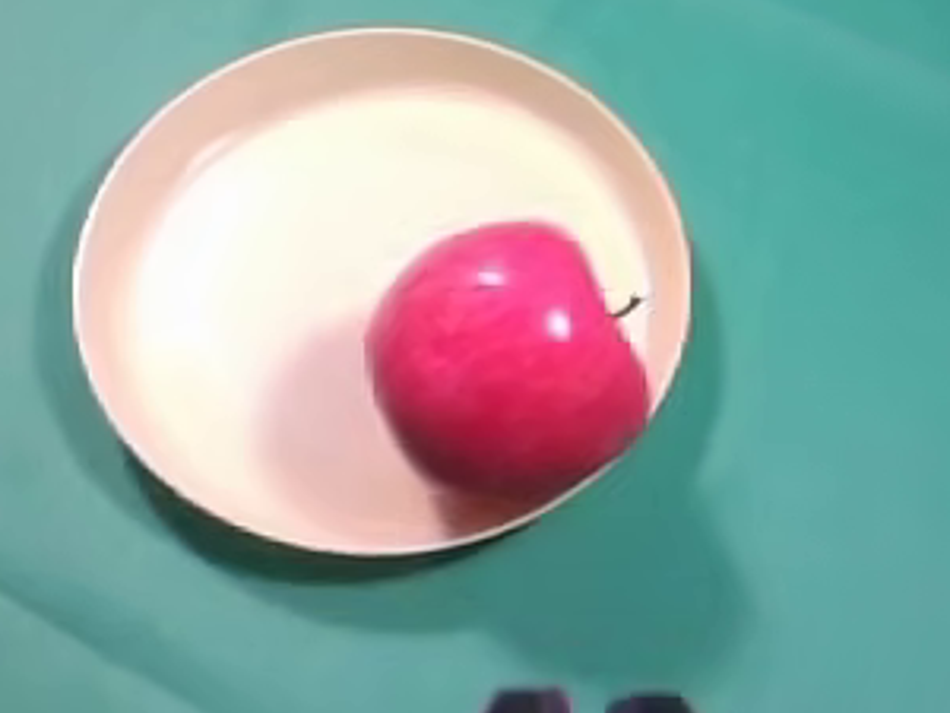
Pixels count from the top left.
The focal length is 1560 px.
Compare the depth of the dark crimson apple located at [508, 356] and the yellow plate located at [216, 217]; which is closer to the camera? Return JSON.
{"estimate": "dark crimson apple"}
